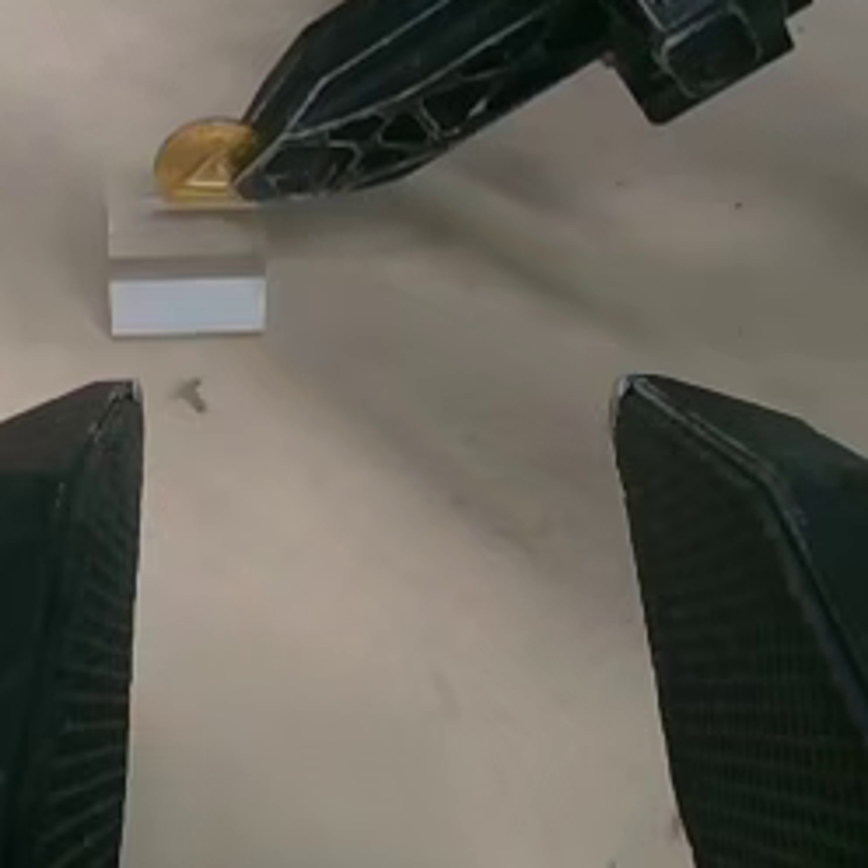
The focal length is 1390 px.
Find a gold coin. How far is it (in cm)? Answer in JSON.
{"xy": [201, 159], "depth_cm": 25.2}
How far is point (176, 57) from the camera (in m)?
0.310
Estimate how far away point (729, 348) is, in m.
0.256
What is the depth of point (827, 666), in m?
0.065
